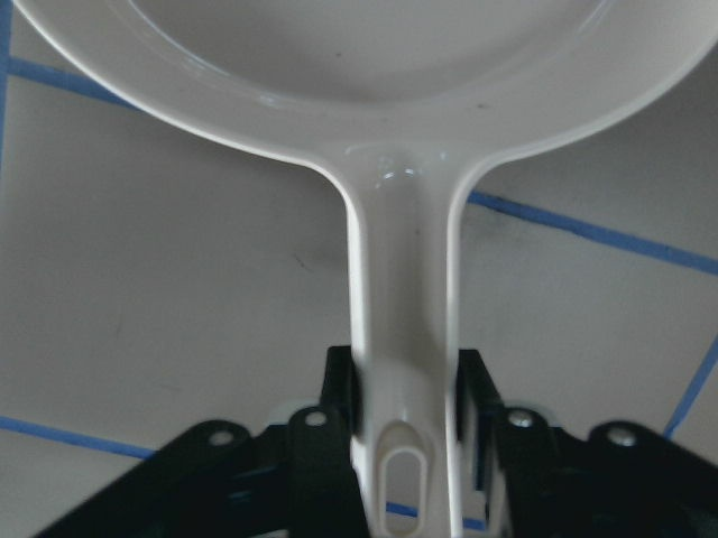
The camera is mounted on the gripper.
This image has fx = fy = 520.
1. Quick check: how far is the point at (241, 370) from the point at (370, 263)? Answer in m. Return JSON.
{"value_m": 0.206}
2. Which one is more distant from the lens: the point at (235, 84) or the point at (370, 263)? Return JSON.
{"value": "point at (235, 84)"}
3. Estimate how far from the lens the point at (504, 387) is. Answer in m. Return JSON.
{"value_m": 0.340}
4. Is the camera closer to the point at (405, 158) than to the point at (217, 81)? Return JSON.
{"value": true}
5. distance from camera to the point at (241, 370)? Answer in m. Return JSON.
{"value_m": 0.326}
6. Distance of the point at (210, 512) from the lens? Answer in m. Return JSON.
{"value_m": 0.096}
